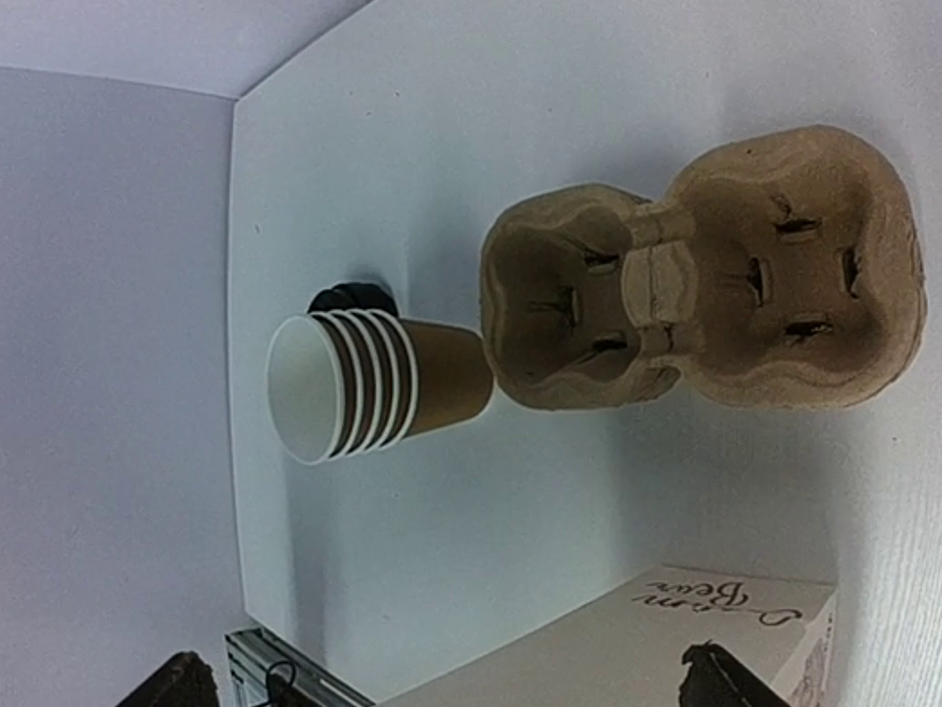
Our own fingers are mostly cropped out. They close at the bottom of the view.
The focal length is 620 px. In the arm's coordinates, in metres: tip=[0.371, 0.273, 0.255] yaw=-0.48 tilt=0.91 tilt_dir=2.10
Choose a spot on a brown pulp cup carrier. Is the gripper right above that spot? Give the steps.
Brown pulp cup carrier: at (763, 284)
Going straight down, the gripper lands at: (830, 466)
Gap right in the picture ≈ -0.021 m
Gap up in the picture ≈ 0.087 m
Picture right, in the arm's axes = (cos(yaw), sin(yaw)) = (cos(-0.48), sin(-0.48)) = (0.887, -0.462)
Picture up, in the arm's axes = (-sin(yaw), cos(yaw)) = (0.462, 0.887)
Move = gap right * picture right + gap up * picture up = -0.021 * (0.887, -0.462) + 0.087 * (0.462, 0.887) = (0.022, 0.087) m
Target = tip + move = (0.371, 0.273) + (0.022, 0.087) = (0.393, 0.360) m
Distance to move = sqrt(0.022^2 + 0.087^2) = 0.090 m
Lined up (within 0.02 m)? 0.090 >= 0.02, so no
